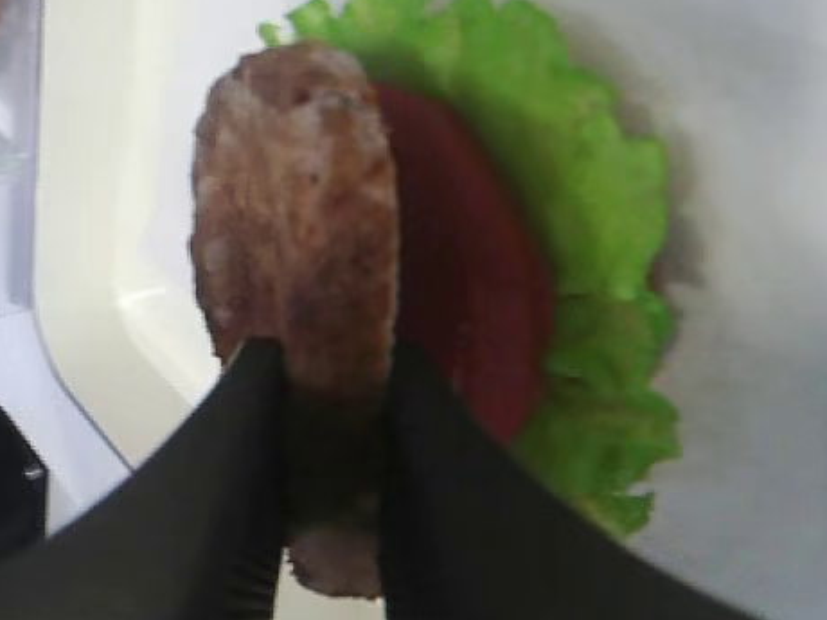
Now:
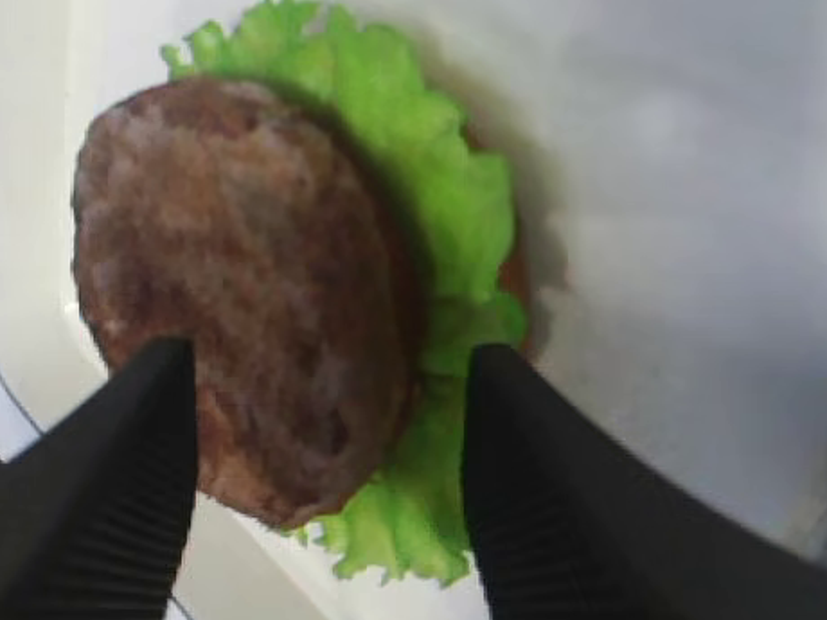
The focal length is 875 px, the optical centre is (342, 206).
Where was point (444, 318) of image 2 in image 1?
[576, 316]
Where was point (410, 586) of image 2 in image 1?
hidden
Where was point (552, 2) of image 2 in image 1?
out of view
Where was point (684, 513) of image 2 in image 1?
on the gripper
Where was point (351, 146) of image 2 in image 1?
[474, 130]
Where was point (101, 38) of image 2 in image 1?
[172, 19]
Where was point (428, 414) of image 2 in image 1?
[551, 418]
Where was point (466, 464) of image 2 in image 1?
on the gripper
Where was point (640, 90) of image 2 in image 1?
[810, 74]
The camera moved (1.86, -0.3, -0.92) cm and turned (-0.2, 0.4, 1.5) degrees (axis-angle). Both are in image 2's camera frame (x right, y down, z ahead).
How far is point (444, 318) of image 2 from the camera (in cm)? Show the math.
Same point in image 1: (576, 316)
Lens distortion: small
Without the rotation = (576, 316) rotated by (0.2, -0.4, -1.5) degrees = (572, 307)
Parallax in x = 572 - 444 = 128 px
Pixels from centre = 572 - 342 = 230 px
Depth = (focal length · move right - pixels from centre · move ahead) / parallax = (875 · 1.86 - 230 · (-0.92)) / 128 = (1627.5 - (-211.6)) / 128 = 1839.1 / 128 = 14.4 cm
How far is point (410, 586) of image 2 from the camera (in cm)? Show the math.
Same point in image 1: hidden, so can't triangulate
Depth by eye ≈ 19.8 cm
